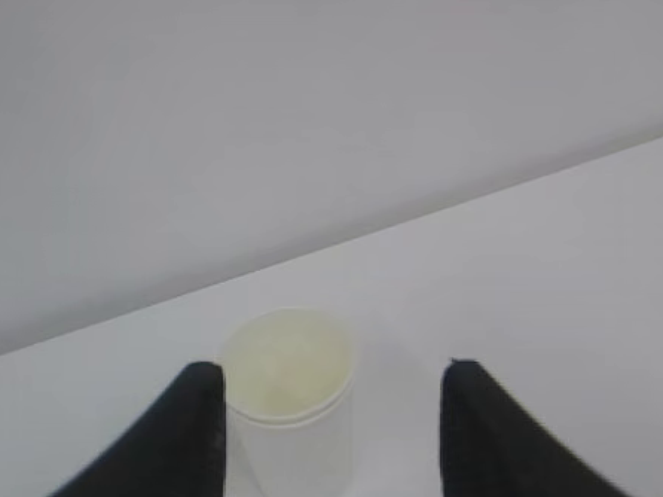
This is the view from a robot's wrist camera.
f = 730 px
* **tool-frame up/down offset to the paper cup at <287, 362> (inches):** 5.2 down
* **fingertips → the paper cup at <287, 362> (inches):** 10.5
